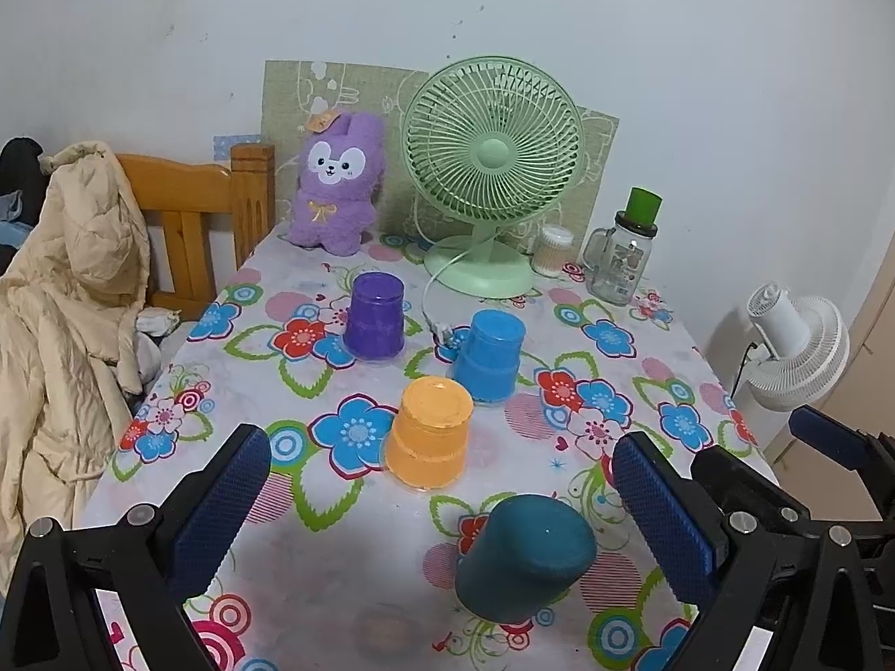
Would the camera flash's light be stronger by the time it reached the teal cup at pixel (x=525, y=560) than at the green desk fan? yes
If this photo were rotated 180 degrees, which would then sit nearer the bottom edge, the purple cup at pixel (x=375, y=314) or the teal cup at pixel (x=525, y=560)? the purple cup
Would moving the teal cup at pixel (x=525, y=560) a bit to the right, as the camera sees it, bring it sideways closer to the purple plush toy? no
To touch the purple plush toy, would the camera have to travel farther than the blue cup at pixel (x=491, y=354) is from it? yes
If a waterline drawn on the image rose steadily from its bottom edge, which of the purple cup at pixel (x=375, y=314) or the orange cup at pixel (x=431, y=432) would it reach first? the orange cup
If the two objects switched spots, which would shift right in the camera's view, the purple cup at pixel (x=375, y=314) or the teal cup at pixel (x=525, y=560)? the purple cup
